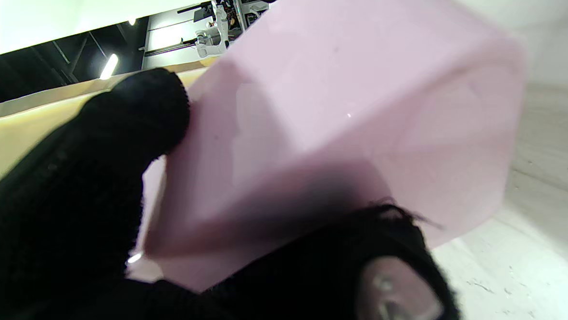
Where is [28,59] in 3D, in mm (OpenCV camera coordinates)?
(-3048, -1200, 3055)

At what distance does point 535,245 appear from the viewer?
161mm

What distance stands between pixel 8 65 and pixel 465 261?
4.247 m

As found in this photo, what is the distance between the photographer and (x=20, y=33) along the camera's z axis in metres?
1.025

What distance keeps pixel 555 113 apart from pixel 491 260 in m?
0.123

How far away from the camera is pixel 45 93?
1.055m

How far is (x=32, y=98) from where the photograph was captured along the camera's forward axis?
104.0 cm

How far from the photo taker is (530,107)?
5.67 inches

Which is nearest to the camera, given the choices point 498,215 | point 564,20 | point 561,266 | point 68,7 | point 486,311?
point 564,20

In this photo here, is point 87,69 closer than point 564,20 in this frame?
No

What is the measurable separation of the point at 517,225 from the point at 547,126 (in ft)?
0.227

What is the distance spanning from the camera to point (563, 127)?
0.427ft

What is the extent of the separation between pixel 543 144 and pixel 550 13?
6.4cm

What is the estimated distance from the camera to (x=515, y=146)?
0.518 ft

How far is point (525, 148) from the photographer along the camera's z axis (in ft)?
0.500

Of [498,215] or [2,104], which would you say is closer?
[498,215]

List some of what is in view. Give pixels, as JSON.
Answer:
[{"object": "box", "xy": [339, 125]}]

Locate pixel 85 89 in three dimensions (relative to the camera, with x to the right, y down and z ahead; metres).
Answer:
(-0.790, -0.278, 1.031)
